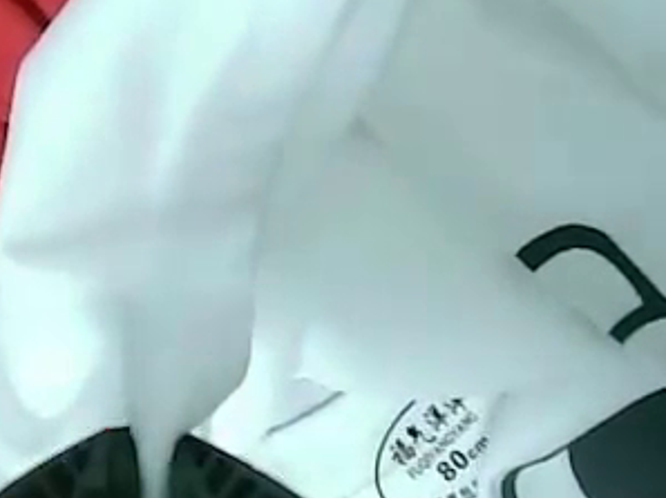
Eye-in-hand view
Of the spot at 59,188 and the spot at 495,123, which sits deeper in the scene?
The spot at 495,123

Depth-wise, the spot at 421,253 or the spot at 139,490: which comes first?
The spot at 139,490

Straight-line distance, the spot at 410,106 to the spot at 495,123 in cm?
Around 1.4 centimetres

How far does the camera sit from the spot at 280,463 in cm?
Around 18.5 centimetres

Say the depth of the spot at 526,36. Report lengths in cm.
Around 17.5 centimetres

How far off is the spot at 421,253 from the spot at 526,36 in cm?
Around 4.0 centimetres

